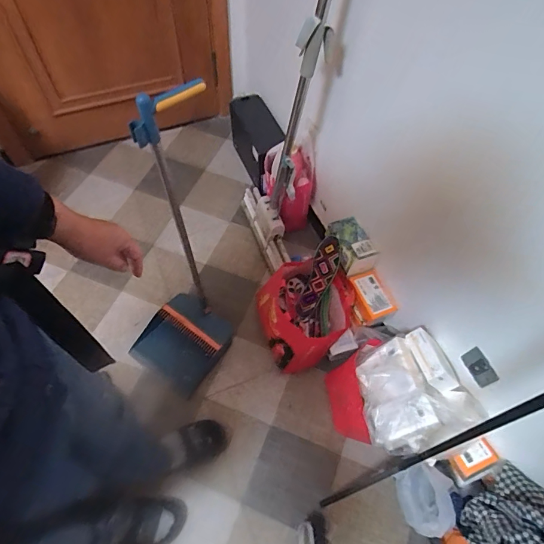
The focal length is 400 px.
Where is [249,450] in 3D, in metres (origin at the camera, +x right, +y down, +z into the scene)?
(-0.064, 0.508, 1.149)

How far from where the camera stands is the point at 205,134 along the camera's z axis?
1.871 m

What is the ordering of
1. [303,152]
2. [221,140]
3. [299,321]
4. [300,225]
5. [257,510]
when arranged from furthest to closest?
[221,140]
[300,225]
[303,152]
[299,321]
[257,510]

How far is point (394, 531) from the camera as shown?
1.033 metres

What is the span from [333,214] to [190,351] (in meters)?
0.678

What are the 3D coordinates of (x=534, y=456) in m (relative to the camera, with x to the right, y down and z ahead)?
(0.549, 0.386, 0.844)

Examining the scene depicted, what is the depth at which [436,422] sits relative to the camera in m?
0.890

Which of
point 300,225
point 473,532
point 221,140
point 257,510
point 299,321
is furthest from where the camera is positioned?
point 221,140

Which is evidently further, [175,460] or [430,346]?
[175,460]

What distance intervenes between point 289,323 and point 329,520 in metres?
0.515

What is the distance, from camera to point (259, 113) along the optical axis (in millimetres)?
1693

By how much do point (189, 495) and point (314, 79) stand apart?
47.06 inches

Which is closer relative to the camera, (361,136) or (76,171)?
(361,136)

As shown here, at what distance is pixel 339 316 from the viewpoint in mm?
1287

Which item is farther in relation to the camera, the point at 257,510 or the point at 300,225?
the point at 300,225

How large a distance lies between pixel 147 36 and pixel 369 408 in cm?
149.7

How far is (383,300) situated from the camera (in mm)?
1200

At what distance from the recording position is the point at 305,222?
1591 mm

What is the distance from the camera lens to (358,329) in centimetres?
120.8

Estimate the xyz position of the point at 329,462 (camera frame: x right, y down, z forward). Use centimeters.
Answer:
(15.8, 52.5, 111.3)

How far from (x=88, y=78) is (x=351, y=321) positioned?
132.7 cm

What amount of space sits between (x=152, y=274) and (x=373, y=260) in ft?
2.491

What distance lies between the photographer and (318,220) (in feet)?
4.977
